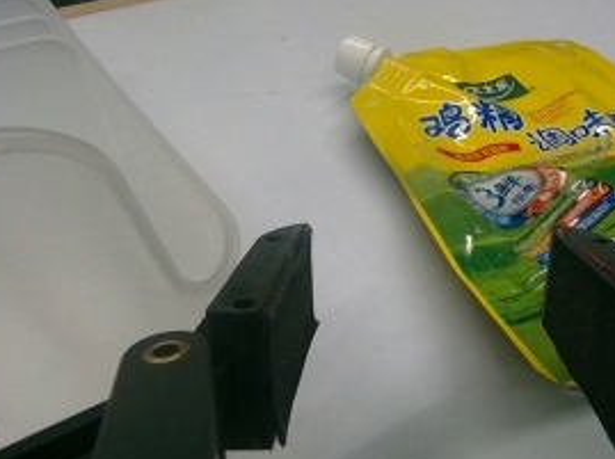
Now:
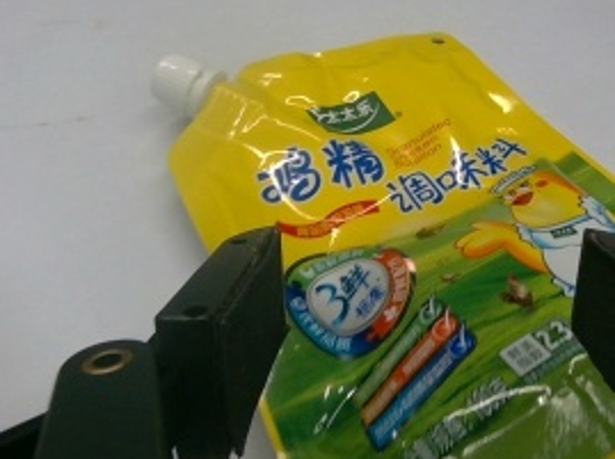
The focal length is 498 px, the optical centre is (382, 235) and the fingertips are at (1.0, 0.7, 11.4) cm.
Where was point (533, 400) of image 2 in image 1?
out of view
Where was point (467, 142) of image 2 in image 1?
[596, 105]
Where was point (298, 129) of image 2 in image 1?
[449, 90]
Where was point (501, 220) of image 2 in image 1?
out of view
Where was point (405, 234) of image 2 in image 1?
[548, 157]
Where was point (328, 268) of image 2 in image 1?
[481, 180]
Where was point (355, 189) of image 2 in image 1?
[500, 133]
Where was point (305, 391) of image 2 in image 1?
[475, 244]
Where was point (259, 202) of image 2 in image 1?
[423, 135]
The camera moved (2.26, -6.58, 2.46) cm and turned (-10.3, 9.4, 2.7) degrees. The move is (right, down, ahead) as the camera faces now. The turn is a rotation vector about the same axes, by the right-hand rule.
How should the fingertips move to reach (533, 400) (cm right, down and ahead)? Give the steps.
In image 1: out of view, so can't triangulate
Depth: about 10.7 cm
Right of the camera = (x - centre x) * depth / focal length = (533 - 382) * 10.7 / 498 = 3.2 cm
Down from the camera = (y - centre y) * depth / focal length = (400 - 235) * 10.7 / 498 = 3.5 cm
Offset = (right, down, depth) - fingertips = (3.2, 3.5, 10.7) - (1.0, 0.7, 11.4) = (2.2, 2.8, -0.7) cm
Between the fingers? no
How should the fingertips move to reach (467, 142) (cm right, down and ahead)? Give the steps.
In image 1: (596, 105)
Lens distortion: small
Corrected for the turn = (596, 105) rotated by (10.3, -9.4, -2.7) degrees = (507, 5)
Shift in y = 5 - 142 = -137 px
Pixels from centre = 5 - 235 = -230 px
Depth = (focal length * move down - pixels from centre * move ahead) / shift = (498 * (-6.58) - (-230) * 2.46) / (-137) = (-3276.84 - (-565.8)) / (-137) = -2711.04 / (-137) = 19.8 cm
Right of the camera = (x - centre x) * depth / focal length = (467 - 382) * 19.8 / 498 = 3.4 cm
Down from the camera = (y - centre y) * depth / focal length = (142 - 235) * 19.8 / 498 = -3.7 cm
Offset = (right, down, depth) - fingertips = (3.4, -3.7, 19.8) - (1.0, 0.7, 11.4) = (2.4, -4.4, 8.4) cm
Between the fingers? no
